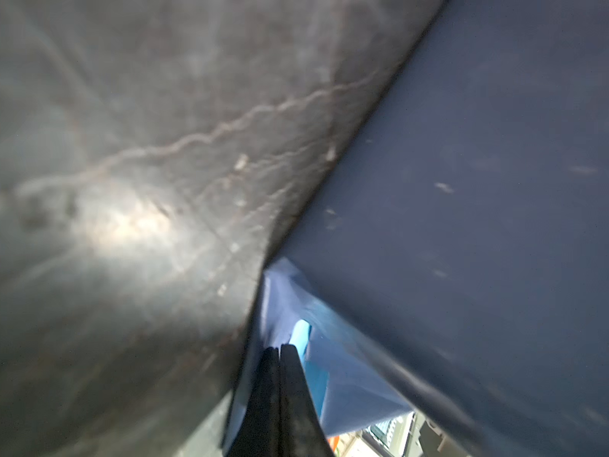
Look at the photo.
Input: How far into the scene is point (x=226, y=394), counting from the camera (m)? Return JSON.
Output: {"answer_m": 0.084}
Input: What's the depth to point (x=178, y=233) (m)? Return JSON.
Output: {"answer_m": 0.038}
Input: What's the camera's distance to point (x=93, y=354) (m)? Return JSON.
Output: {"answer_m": 0.035}
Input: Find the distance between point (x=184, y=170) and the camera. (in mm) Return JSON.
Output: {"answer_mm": 35}
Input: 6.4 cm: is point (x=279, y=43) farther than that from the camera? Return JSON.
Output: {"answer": false}
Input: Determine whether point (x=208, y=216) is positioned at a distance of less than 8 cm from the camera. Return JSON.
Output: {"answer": true}
